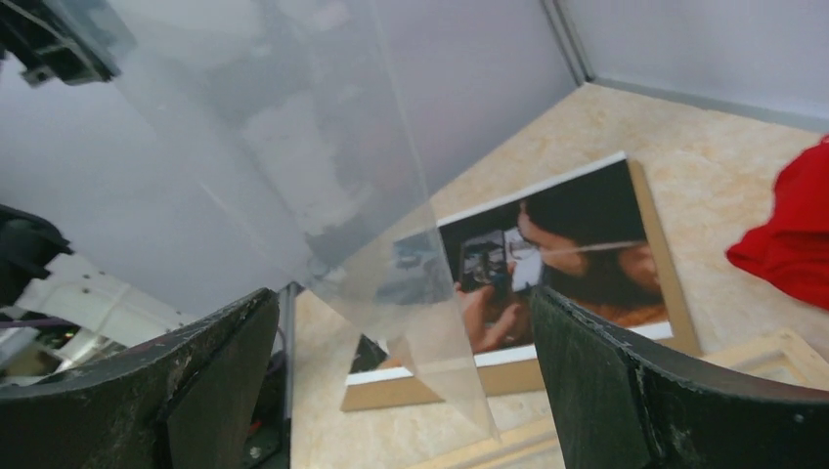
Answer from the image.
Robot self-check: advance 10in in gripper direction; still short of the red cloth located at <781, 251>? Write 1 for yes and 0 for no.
0
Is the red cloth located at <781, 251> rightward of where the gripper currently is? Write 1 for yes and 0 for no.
1
